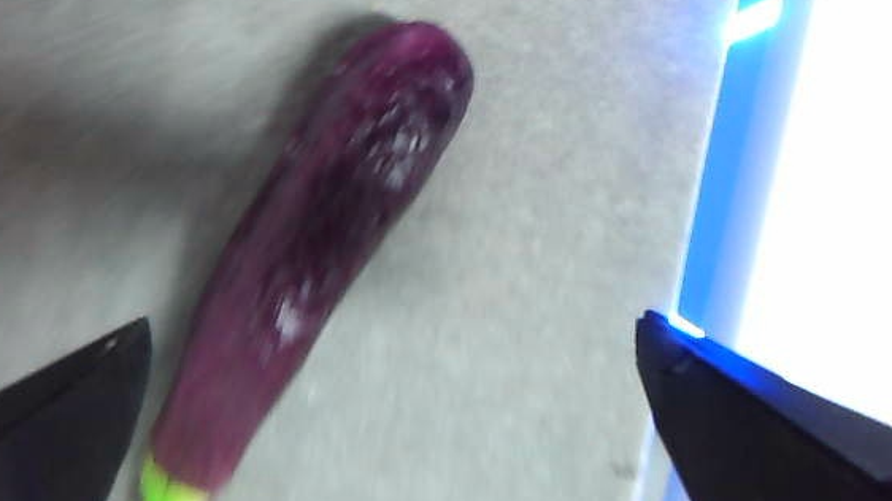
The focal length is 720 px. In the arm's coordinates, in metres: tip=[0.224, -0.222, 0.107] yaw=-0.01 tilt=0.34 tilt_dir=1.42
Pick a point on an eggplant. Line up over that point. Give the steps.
Eggplant: at (361, 152)
Spot straight below the gripper: (381, 271)
Offset right in the picture ≈ -0.006 m
Offset up in the picture ≈ 0.037 m
Picture right, in the arm's axes = (cos(yaw), sin(yaw)) = (cos(-0.01), sin(-0.01)) = (1.000, -0.010)
Picture up, in the arm's axes = (-sin(yaw), cos(yaw)) = (0.010, 1.000)
Move = offset right · picture right + offset up · picture up = -0.006 · (1.000, -0.010) + 0.037 · (0.010, 1.000) = (-0.006, 0.037) m
New position = tip + move = (0.224, -0.222) + (-0.006, 0.037) = (0.218, -0.185) m
Distance to move = √((-0.006)² + 0.037²) = 0.037 m
Lined up before the move (within 0.02 m)? 0.037 ≥ 0.02, so no
